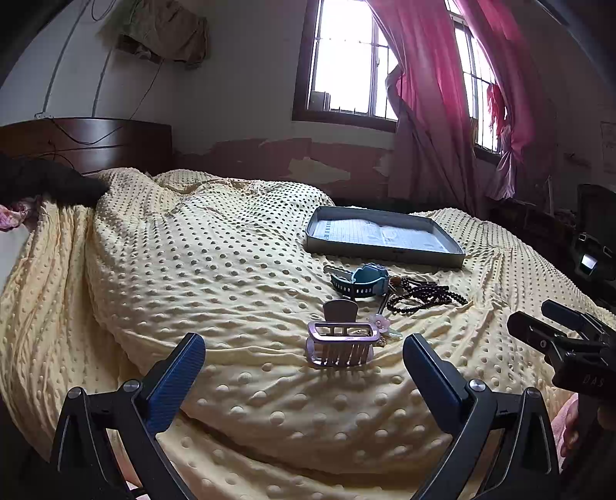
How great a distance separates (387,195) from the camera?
4.310 ft

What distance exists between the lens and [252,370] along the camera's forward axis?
0.179 metres

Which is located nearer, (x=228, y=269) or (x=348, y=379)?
(x=348, y=379)

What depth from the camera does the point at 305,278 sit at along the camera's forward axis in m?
0.321

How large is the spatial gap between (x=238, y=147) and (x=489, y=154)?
1724 millimetres

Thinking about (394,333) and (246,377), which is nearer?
(246,377)

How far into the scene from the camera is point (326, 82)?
4.002ft

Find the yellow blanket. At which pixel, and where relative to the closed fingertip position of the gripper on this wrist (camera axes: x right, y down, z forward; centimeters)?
(193, 269), offset (-14.4, -3.3, 15.5)

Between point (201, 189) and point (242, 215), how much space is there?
0.264 metres

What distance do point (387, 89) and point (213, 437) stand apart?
1684 mm

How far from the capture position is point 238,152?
1.364 m

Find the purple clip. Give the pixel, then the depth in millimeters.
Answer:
(341,342), 180 millimeters

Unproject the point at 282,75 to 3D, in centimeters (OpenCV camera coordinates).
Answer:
(-13.7, -122.2, 113.6)

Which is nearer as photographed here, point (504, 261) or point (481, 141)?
point (504, 261)

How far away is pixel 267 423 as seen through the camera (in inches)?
5.68

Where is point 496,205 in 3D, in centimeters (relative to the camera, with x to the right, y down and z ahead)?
(126.1, -41.3, 114.2)

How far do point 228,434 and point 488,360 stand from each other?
0.253 meters

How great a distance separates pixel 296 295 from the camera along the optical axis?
0.926ft

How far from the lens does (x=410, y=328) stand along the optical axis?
9.46 inches
